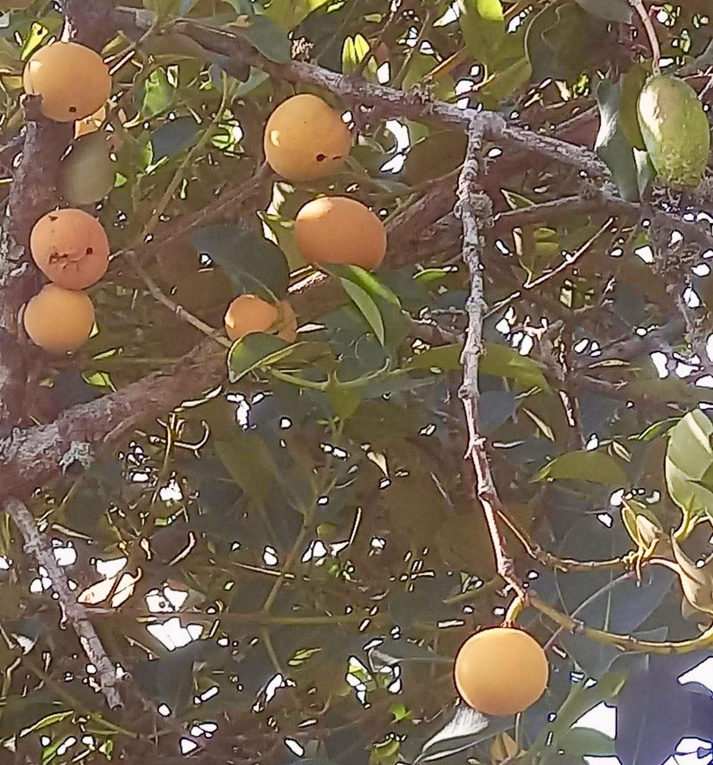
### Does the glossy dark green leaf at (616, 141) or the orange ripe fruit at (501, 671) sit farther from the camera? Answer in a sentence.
In this photo, of the glossy dark green leaf at (616, 141) and the orange ripe fruit at (501, 671), the more distant one is the glossy dark green leaf.

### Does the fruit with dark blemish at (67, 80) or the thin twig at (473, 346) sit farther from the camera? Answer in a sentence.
In this photo, of the fruit with dark blemish at (67, 80) and the thin twig at (473, 346), the more distant one is the fruit with dark blemish.

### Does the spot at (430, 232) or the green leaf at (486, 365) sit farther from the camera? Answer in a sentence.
In this photo, of the spot at (430, 232) and the green leaf at (486, 365), the more distant one is the spot at (430, 232).

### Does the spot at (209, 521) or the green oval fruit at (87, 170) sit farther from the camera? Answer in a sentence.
In this photo, of the spot at (209, 521) and the green oval fruit at (87, 170), the more distant one is the spot at (209, 521).

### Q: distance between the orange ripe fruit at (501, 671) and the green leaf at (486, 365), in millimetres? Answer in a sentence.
The direct distance between the orange ripe fruit at (501, 671) and the green leaf at (486, 365) works out to 141 mm.

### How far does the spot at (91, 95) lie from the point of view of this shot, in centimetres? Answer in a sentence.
Looking through the camera, the spot at (91, 95) is about 72.9 cm away.

